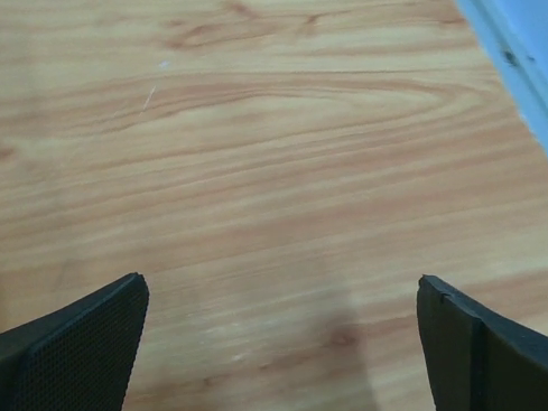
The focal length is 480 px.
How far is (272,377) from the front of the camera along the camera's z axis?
0.594 feet

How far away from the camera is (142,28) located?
0.253 m

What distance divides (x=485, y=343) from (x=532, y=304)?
0.474 ft

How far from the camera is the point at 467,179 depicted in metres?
0.241

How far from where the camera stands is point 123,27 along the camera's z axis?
251mm

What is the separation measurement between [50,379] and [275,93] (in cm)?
18.3

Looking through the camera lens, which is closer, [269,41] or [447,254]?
[447,254]

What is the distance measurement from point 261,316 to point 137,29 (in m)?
0.160

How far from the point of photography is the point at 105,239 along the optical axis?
0.647 feet

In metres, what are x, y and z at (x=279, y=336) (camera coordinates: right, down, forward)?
(0.002, 0.052, 0.189)

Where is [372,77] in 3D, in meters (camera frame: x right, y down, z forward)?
(0.054, -0.069, 0.263)

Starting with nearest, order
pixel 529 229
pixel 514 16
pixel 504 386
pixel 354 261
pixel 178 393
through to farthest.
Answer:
pixel 504 386
pixel 178 393
pixel 354 261
pixel 529 229
pixel 514 16

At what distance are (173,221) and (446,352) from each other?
0.414ft

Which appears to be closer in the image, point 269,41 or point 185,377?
point 185,377

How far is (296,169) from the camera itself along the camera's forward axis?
0.227 meters

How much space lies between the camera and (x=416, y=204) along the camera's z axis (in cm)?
22.9

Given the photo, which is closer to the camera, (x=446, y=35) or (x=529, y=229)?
(x=529, y=229)

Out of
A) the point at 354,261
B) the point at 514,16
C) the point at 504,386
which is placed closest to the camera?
the point at 504,386

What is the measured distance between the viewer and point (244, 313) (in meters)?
0.191

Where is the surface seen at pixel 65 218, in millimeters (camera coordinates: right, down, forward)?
(-83, 6, 198)

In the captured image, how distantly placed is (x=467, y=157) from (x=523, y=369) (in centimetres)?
18.9

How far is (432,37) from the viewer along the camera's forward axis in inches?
11.31

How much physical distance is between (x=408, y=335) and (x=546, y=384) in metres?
0.131
